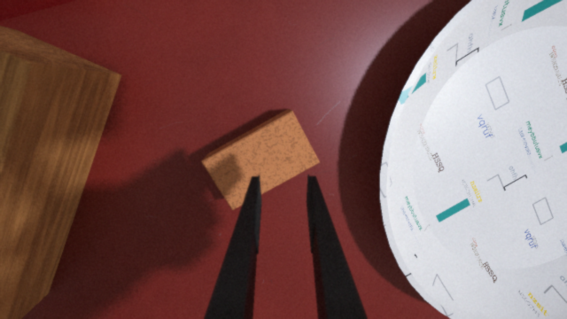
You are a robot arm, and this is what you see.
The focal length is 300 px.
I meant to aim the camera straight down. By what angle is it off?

13 degrees.

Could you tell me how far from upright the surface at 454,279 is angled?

51 degrees.

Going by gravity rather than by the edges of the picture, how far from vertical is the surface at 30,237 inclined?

0 degrees.

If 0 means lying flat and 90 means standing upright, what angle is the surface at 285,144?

0 degrees.

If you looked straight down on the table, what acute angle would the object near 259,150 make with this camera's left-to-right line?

29 degrees.

